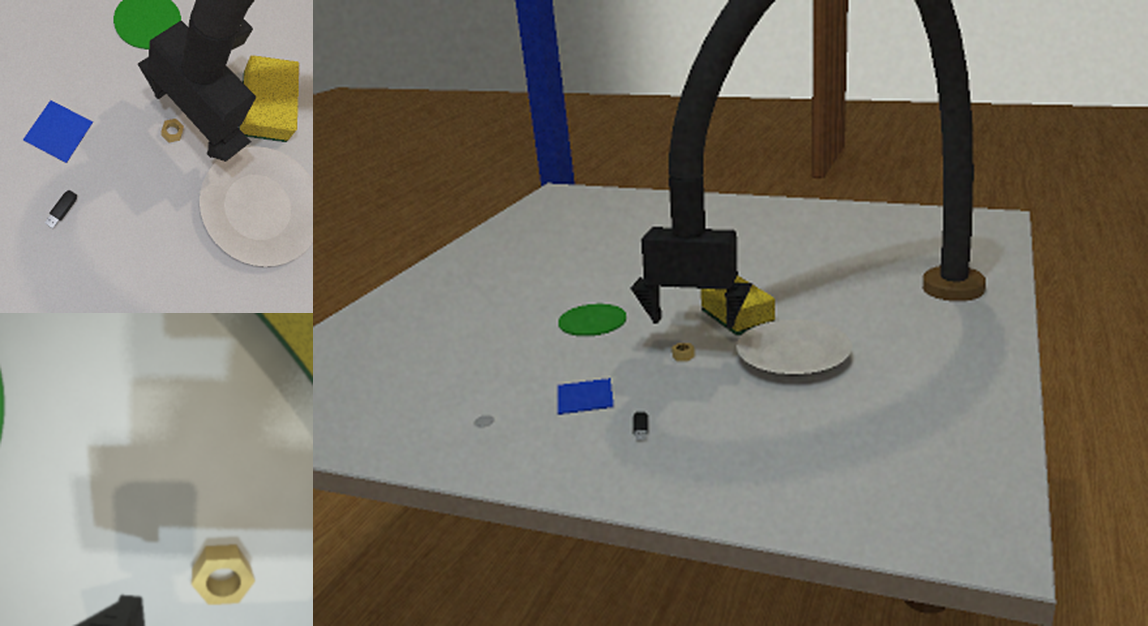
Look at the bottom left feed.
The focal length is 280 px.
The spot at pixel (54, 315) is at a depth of 11.1 centimetres.
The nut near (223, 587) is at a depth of 12.3 centimetres.
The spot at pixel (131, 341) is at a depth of 11.0 centimetres.
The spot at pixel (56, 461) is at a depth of 12.7 centimetres.
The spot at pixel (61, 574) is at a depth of 14.2 centimetres.
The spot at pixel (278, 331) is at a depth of 9.4 centimetres.
